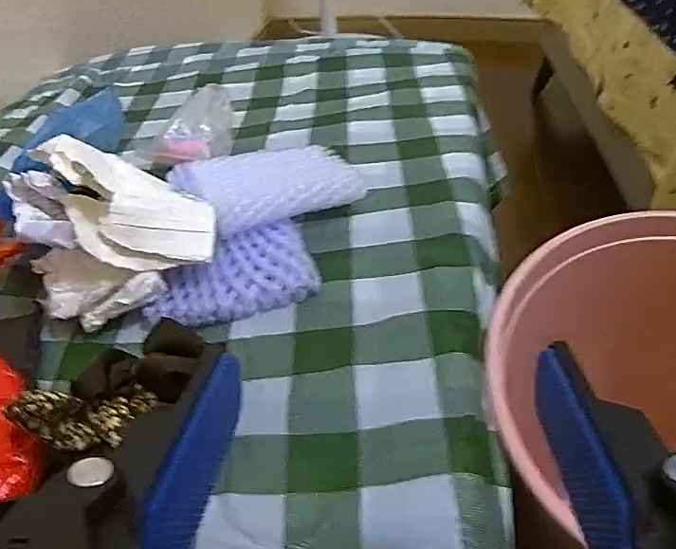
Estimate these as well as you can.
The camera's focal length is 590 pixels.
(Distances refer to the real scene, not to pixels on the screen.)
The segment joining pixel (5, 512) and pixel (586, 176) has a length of 107.8 cm.
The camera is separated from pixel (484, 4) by 143.9 cm.
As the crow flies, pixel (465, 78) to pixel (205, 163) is 25.5 cm.
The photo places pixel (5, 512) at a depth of 7.3 cm.
